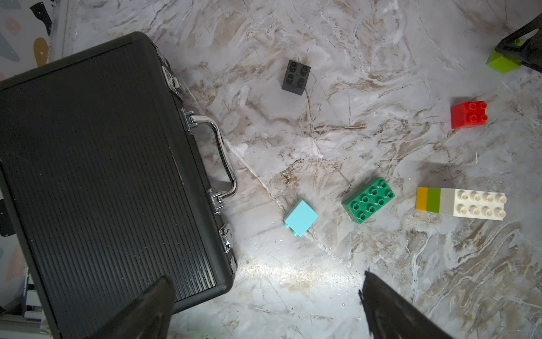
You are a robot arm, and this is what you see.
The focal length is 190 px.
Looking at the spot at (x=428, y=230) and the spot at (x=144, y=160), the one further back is the spot at (x=428, y=230).
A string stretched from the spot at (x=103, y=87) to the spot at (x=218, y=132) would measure 133 mm.
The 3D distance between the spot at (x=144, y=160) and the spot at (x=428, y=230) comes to 401 mm.
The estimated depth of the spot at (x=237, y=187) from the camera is 278 mm.
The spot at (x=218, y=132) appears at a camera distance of 271 mm.
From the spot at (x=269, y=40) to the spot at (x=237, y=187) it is 210 mm.
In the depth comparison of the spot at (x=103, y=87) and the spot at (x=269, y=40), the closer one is the spot at (x=103, y=87).
